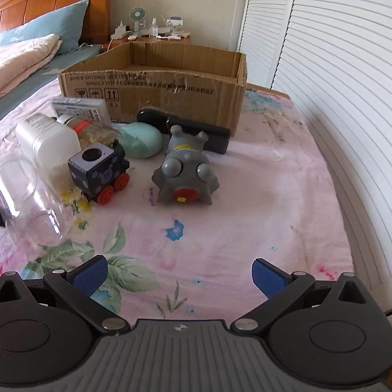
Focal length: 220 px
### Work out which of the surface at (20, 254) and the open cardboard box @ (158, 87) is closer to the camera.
The closer one is the surface at (20, 254).

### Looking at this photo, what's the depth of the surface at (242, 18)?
Roughly 43.5 in.

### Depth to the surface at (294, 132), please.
Approximately 12.6 in.

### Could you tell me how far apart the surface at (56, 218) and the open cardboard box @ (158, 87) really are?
Looks like 7.1 in.

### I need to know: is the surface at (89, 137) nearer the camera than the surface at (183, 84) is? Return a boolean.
True

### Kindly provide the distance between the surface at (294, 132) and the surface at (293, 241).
Straight line: 8.1 in.

